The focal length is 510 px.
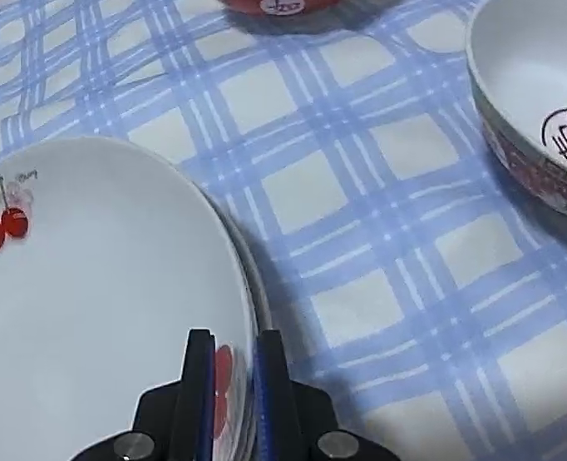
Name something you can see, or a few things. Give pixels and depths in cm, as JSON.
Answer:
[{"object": "shiny round cherry plate", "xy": [60, 329], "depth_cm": 18.7}]

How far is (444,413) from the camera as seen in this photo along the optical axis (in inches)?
5.97

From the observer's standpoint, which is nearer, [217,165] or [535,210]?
[535,210]

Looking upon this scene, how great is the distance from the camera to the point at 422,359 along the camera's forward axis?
164mm

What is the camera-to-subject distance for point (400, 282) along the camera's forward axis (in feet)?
0.590

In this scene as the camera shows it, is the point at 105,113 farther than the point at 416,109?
Yes

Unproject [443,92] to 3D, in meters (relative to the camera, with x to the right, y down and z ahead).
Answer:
(0.072, -0.060, 0.214)

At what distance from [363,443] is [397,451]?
8.0 centimetres

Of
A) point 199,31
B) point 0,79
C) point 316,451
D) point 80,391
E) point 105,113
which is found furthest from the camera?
point 0,79

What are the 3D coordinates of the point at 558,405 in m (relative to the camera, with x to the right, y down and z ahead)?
(0.090, 0.056, 0.142)

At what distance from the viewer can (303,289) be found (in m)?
0.187

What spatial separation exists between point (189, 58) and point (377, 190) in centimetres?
13.3

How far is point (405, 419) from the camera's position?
0.503 feet

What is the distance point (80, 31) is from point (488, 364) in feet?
1.067

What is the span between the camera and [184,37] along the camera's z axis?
0.278m

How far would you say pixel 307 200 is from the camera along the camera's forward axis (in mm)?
204

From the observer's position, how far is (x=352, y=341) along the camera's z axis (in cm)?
17.4

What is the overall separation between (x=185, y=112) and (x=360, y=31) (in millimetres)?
98
